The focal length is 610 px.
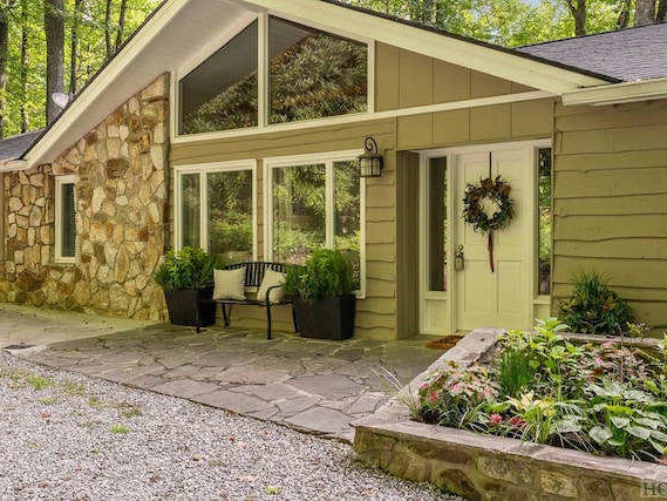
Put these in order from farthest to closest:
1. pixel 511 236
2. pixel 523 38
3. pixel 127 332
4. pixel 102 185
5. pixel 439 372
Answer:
pixel 523 38 > pixel 102 185 > pixel 127 332 > pixel 511 236 > pixel 439 372

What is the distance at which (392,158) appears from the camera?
5965mm

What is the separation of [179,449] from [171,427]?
15.9 inches

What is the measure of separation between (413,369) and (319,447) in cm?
174

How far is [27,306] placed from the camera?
9.22 metres

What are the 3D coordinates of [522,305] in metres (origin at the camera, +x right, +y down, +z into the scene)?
(1.79, 0.52, 5.73)

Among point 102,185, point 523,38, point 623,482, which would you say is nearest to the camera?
point 623,482

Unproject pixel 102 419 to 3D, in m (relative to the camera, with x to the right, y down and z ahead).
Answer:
(-1.42, 1.04, 3.77)

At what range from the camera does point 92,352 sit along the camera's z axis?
19.2 ft

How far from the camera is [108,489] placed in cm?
270

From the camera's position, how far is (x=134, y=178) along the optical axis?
26.1 ft

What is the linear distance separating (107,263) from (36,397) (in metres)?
4.13

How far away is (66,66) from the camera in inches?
817

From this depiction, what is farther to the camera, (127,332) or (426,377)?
(127,332)

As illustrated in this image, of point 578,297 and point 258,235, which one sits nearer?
point 578,297

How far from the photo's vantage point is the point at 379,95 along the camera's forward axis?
19.8ft

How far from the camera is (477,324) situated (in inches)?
237

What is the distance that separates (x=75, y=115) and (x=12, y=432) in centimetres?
534

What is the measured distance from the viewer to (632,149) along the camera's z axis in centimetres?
471

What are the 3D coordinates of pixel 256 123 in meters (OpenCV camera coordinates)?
(-0.89, -1.46, 7.01)

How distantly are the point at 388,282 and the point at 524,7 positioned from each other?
13.3 m

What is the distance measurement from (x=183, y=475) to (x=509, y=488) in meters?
1.48

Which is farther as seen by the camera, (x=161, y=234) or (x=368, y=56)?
(x=161, y=234)
